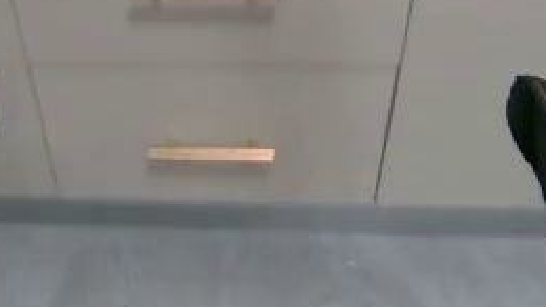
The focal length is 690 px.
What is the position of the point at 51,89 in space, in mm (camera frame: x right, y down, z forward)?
(-244, -70, 735)

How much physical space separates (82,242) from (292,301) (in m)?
0.295

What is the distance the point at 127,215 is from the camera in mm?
946

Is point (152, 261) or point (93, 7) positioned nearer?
point (93, 7)

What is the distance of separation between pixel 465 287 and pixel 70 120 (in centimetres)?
53.4

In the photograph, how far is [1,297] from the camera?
86.6cm

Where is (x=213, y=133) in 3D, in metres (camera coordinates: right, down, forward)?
(-0.070, -0.023, 0.785)

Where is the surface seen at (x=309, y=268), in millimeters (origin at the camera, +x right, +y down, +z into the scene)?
(45, 148, 916)

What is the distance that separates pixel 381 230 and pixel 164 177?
1.026ft

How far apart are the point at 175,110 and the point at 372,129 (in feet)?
0.729

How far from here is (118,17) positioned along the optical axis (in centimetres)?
67.3

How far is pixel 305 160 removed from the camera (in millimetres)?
819

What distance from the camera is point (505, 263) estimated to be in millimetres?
941

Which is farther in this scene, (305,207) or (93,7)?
(305,207)

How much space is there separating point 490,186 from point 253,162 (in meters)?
0.291

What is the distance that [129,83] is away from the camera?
0.730 m

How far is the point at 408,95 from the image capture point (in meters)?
0.755

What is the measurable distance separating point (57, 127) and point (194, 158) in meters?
0.162

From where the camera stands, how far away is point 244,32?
2.262 ft

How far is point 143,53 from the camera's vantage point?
703 mm
